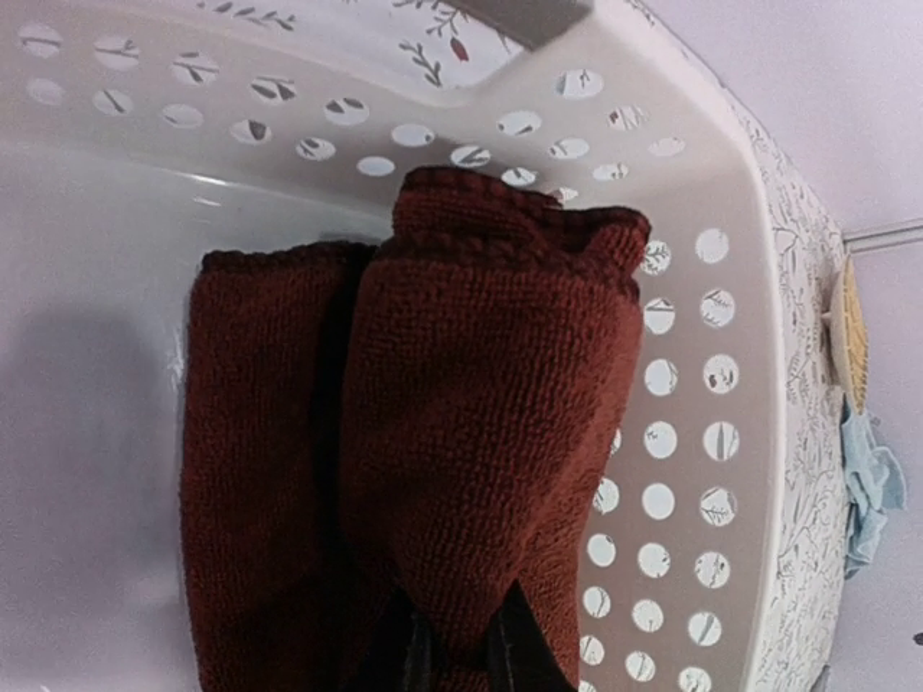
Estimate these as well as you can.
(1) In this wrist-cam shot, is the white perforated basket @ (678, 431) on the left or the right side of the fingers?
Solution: right
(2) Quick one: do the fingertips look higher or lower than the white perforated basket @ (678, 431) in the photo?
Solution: lower
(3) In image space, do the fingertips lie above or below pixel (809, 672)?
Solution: above
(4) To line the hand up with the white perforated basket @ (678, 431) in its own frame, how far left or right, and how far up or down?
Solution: right 5.1 centimetres / up 2.3 centimetres
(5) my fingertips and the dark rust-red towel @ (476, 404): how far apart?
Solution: roughly 4.8 centimetres
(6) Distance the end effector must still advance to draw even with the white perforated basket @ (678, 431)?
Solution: roughly 2.3 centimetres
